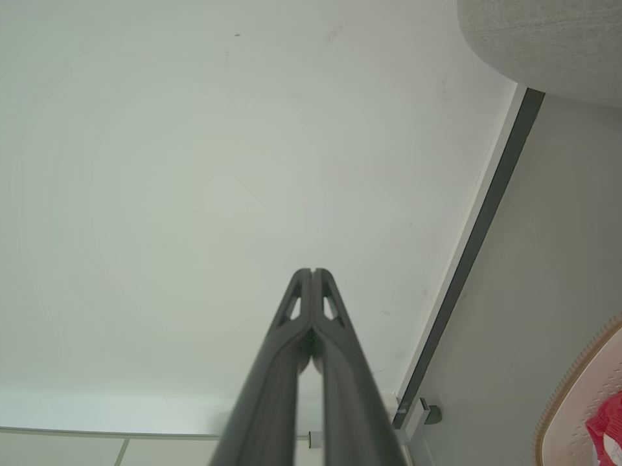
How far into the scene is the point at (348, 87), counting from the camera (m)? 0.611 m
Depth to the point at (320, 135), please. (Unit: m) 0.649 m
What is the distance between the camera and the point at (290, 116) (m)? 0.630 m
